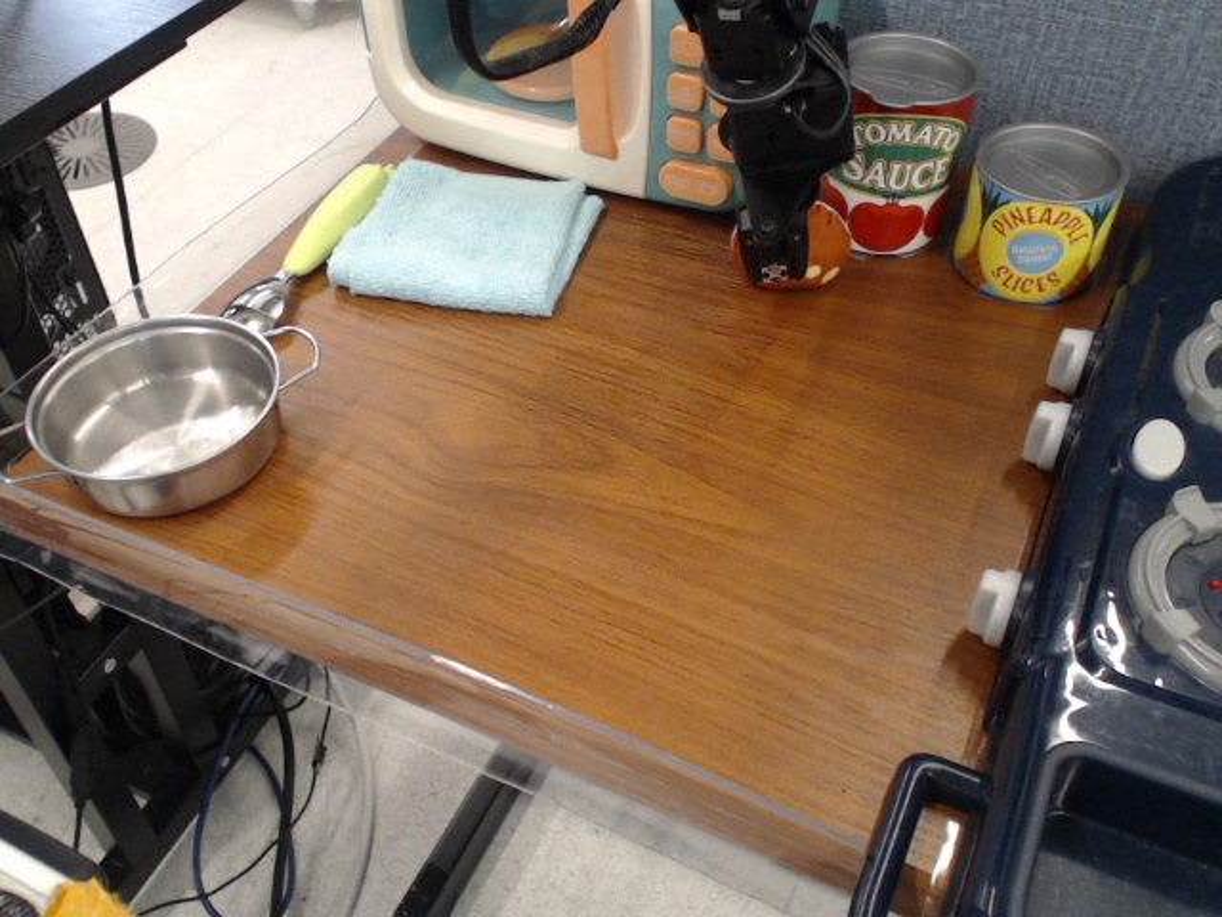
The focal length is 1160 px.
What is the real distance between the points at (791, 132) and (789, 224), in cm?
3.9
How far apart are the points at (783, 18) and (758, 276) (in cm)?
12.5
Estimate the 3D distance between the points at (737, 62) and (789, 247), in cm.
8.8
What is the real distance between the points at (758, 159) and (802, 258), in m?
0.049
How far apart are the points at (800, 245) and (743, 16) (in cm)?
10.8
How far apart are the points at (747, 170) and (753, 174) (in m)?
0.003
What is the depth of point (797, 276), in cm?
52.7
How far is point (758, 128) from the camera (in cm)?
45.9
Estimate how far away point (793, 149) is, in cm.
46.9
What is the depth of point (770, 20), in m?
0.408
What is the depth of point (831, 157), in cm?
47.3
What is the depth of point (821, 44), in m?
0.443
